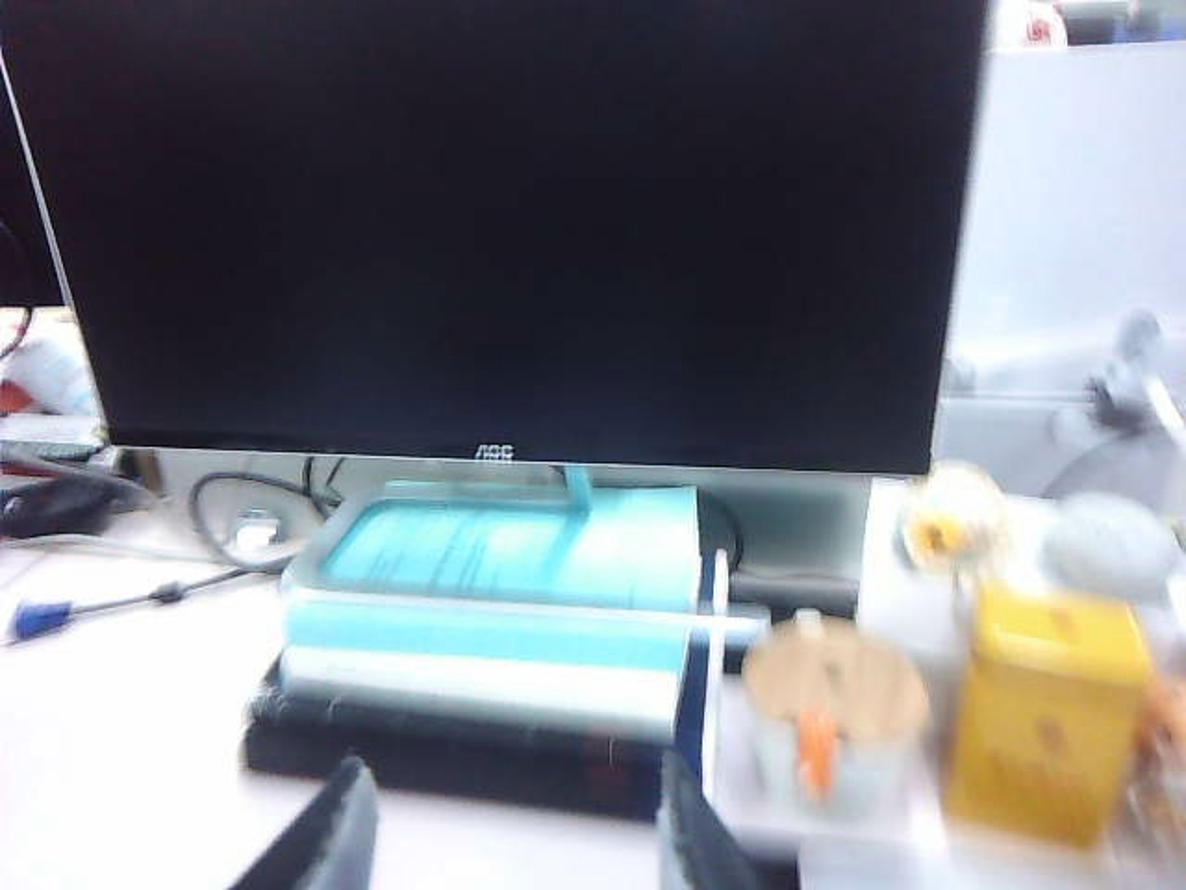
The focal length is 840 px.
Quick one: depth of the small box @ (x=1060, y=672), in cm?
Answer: About 44.3 cm.
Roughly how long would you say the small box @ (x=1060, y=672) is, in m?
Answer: About 0.138 m.
